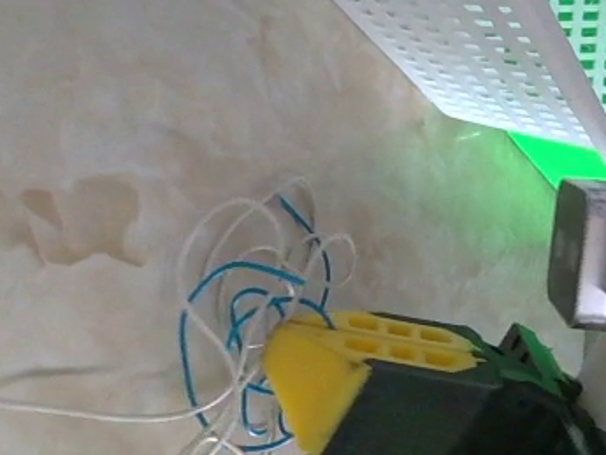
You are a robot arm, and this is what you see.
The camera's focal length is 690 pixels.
Work out which of the spot at pixel <355, 146> and the spot at pixel <39, 303> is closer to the camera.
1) the spot at pixel <39, 303>
2) the spot at pixel <355, 146>
Answer:
1
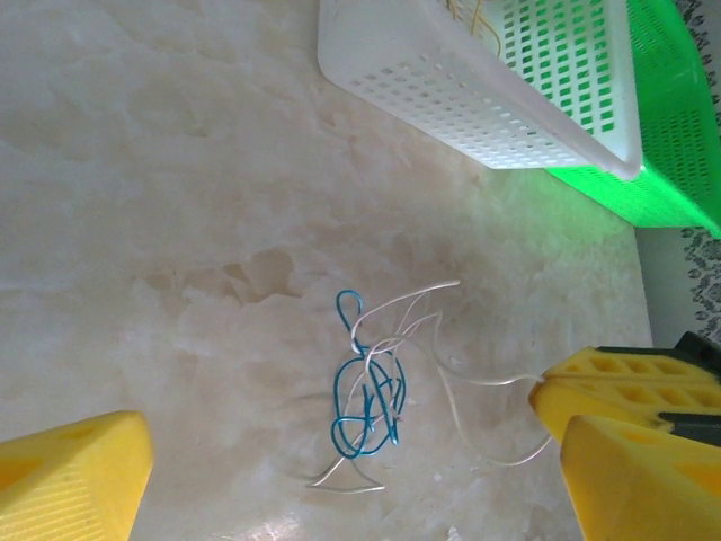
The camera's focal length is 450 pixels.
Work out which of the spot at pixel <339, 301> and the spot at pixel <667, 400> is closer to the camera.
1) the spot at pixel <339, 301>
2) the spot at pixel <667, 400>
Answer:
2
